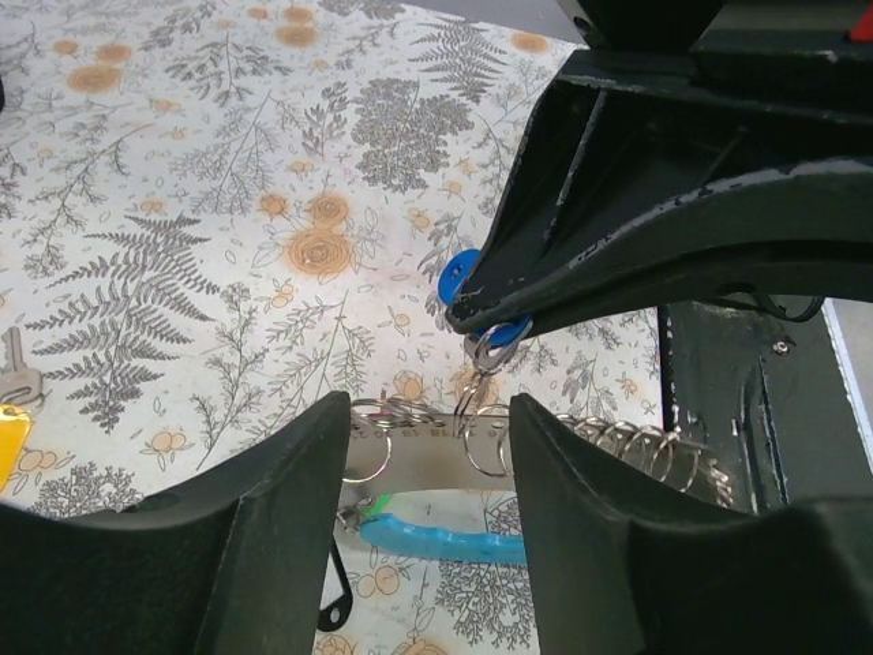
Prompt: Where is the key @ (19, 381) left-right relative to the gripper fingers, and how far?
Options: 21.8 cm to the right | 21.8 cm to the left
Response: 21.8 cm to the left

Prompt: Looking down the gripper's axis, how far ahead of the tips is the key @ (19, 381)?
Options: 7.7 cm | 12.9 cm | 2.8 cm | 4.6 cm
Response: 7.7 cm

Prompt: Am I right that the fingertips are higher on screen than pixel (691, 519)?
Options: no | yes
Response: yes

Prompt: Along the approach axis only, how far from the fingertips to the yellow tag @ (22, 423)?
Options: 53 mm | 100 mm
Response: 53 mm

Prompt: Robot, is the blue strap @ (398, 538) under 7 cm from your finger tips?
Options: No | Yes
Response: No

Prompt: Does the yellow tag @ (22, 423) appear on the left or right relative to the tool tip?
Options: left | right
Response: left

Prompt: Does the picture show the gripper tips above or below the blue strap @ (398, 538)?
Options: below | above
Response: above

